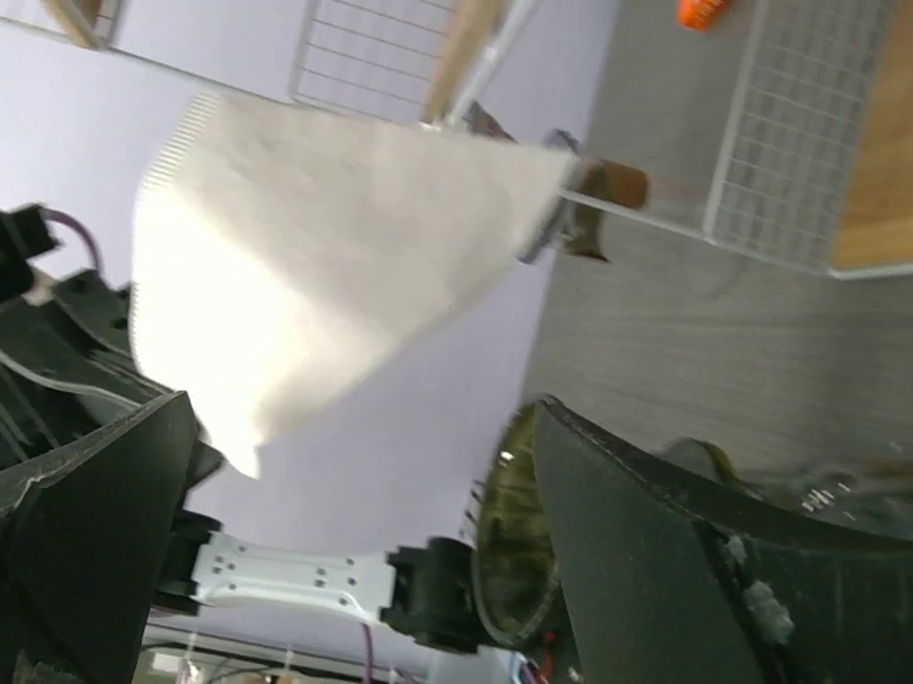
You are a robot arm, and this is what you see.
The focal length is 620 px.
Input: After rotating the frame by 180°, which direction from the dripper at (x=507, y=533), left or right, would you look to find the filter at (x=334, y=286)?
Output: right
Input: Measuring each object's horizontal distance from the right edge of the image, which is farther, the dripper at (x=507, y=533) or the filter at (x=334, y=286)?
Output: the filter
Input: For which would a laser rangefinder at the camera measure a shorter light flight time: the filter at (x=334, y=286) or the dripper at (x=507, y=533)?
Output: the filter
